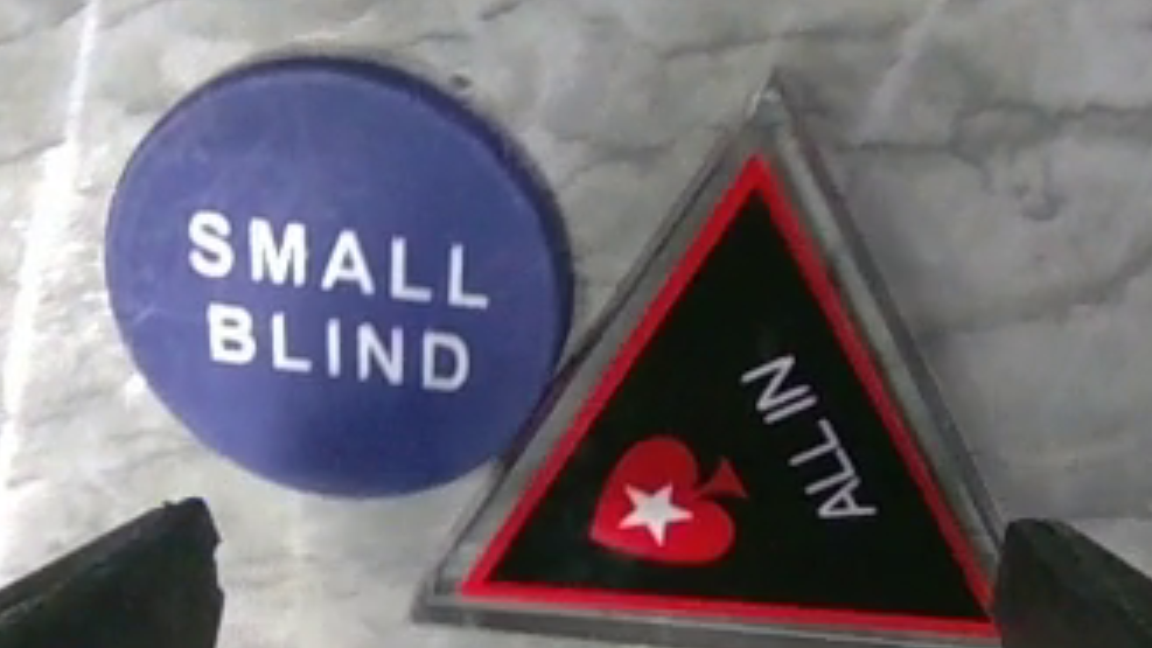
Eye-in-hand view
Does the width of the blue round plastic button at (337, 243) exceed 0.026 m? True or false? true
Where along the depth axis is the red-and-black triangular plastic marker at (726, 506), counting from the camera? about 16.1 cm
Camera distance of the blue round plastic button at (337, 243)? about 15.3 cm
